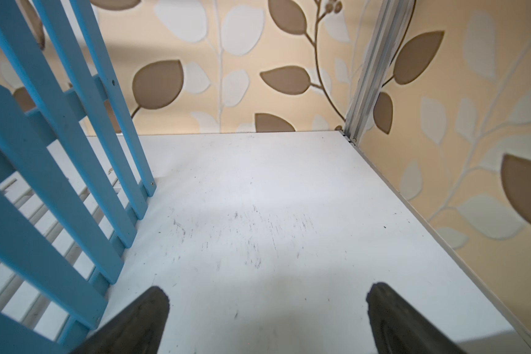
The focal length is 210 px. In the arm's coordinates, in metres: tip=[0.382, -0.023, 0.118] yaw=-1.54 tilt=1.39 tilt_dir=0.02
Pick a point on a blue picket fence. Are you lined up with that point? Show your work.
Blue picket fence: pixel (51, 272)
Going straight down, the gripper lands: below the picture
Gap right in the picture ≈ -0.135 m
Gap up in the picture ≈ 0.026 m
Picture right, in the arm's axes = (cos(yaw), sin(yaw)) = (cos(-1.54), sin(-1.54)) = (0.031, -1.000)
Picture up, in the arm's axes = (-sin(yaw), cos(yaw)) = (1.000, 0.031)
Move = gap right × picture right + gap up × picture up = -0.135 × (0.031, -1.000) + 0.026 × (1.000, 0.031) = (0.022, 0.136) m
New position = tip + move = (0.382, -0.023) + (0.022, 0.136) = (0.404, 0.113) m
Distance to move = √(0.022² + 0.136²) = 0.138 m
Lined up (within 0.02 m)? 0.138 ≥ 0.02, so no
